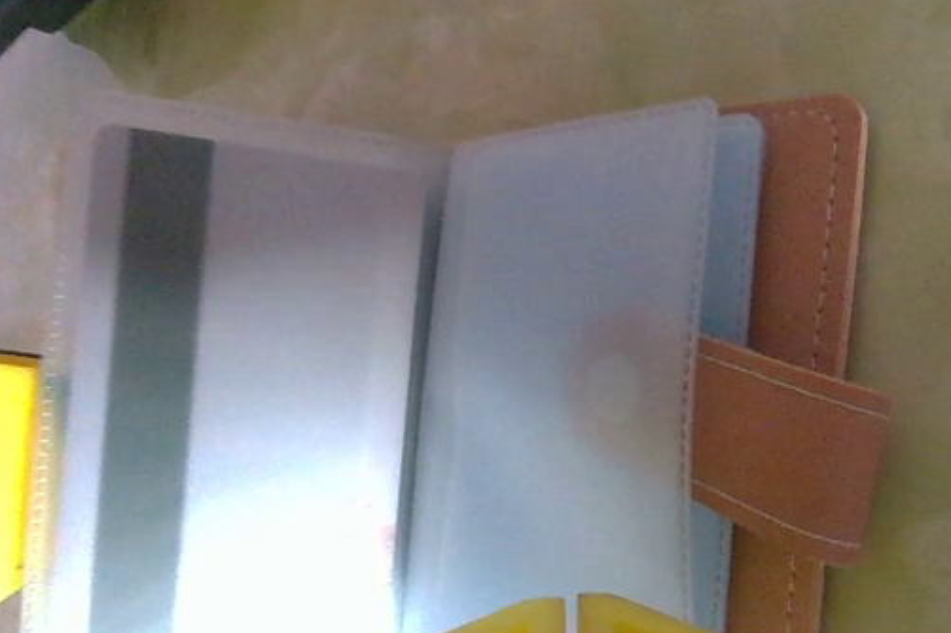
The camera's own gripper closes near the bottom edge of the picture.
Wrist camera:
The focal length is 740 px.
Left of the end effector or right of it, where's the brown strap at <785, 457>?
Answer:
Right
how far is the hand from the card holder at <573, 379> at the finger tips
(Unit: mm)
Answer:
Approx. 35 millimeters
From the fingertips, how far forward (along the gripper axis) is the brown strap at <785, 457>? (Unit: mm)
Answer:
Approx. 7 millimeters
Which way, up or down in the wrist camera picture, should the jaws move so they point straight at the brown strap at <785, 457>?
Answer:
Up
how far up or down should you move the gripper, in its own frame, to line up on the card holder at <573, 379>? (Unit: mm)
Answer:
Up: 21 millimeters
